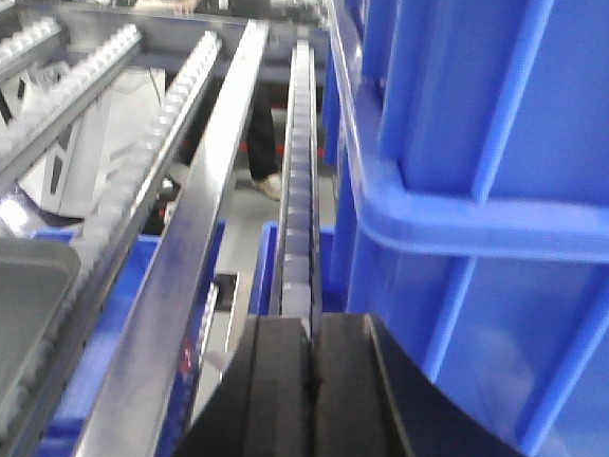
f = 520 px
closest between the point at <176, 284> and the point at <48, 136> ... the point at <176, 284>
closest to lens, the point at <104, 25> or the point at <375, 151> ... the point at <375, 151>
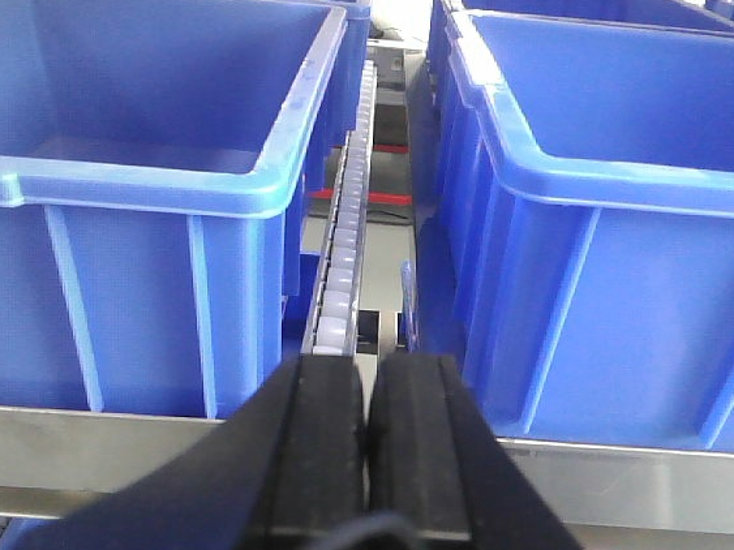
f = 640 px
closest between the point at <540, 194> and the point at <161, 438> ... the point at <540, 194>
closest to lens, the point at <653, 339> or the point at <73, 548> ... the point at <73, 548>
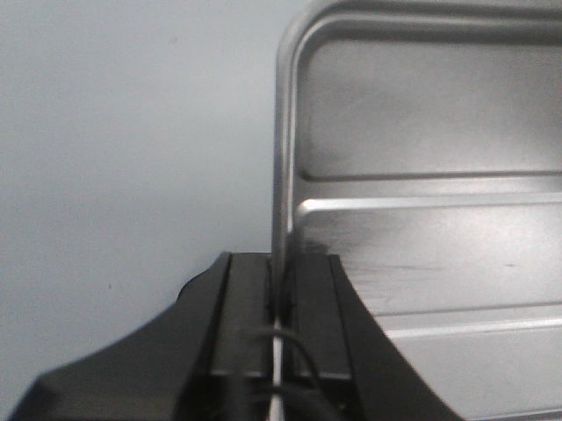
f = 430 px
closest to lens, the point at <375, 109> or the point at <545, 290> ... the point at <375, 109>
